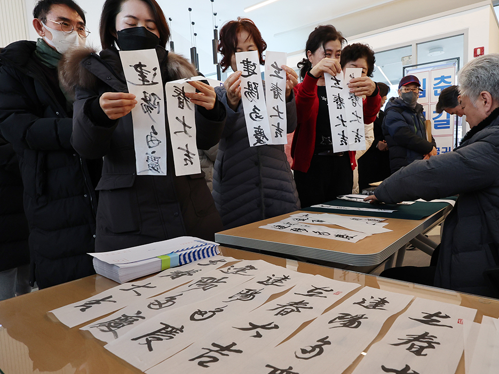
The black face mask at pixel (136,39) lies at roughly 1.22 m from the camera.
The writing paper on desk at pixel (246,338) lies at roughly 0.73 m from the camera.
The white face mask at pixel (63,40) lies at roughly 1.60 m from the camera.
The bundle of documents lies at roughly 1.05 m from the camera.
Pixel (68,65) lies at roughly 1.23 m from the camera.
